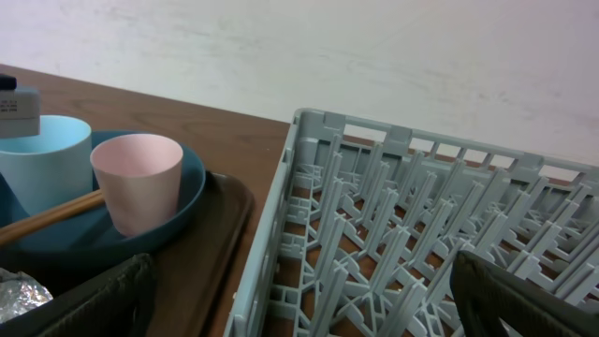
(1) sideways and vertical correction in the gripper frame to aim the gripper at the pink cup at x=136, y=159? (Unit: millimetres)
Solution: Left by 162 mm and down by 47 mm.
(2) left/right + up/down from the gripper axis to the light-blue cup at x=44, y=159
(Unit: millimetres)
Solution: Left by 211 mm and down by 27 mm.
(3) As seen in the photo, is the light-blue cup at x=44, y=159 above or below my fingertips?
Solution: Above.
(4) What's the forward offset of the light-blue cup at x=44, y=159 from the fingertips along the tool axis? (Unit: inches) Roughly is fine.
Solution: 6 in.
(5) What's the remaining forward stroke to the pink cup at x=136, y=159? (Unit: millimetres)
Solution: 205 mm.
